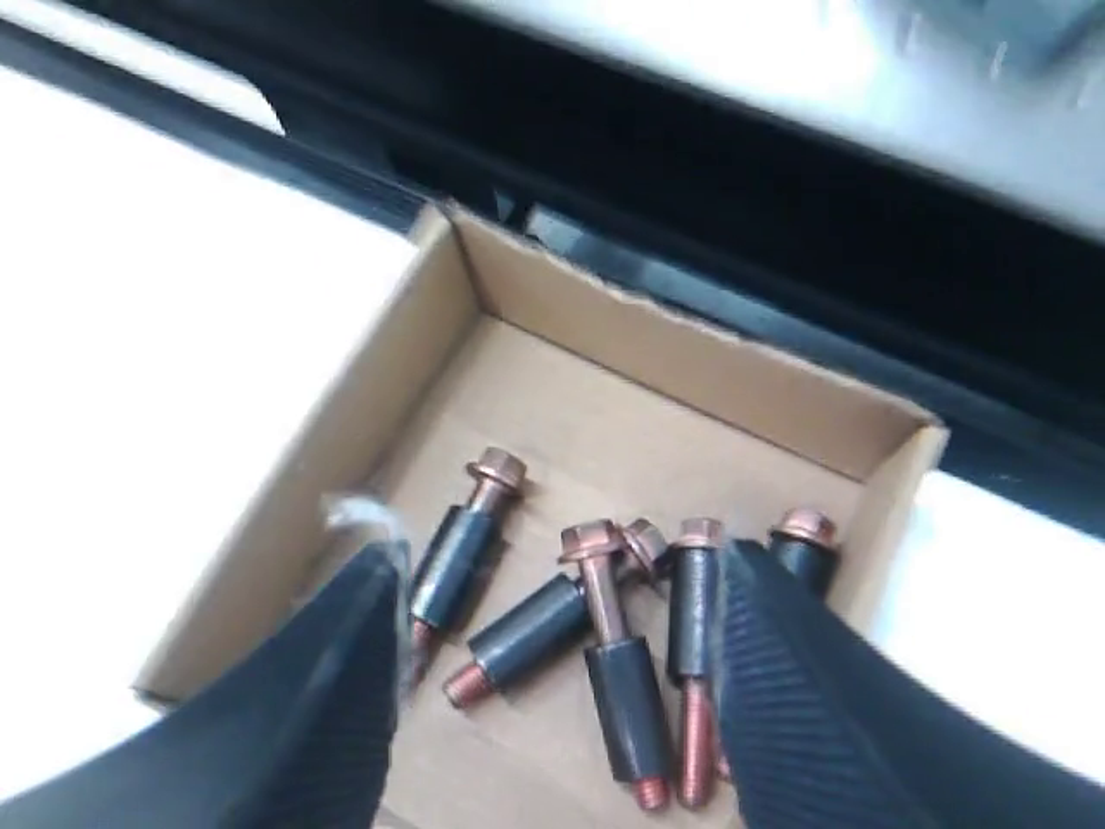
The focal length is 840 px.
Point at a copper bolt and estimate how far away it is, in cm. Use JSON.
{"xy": [501, 474], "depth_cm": 25.7}
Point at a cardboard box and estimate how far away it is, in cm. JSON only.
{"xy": [639, 410], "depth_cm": 27.4}
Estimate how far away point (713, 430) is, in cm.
27.0
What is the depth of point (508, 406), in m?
0.276
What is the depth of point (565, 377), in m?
0.279
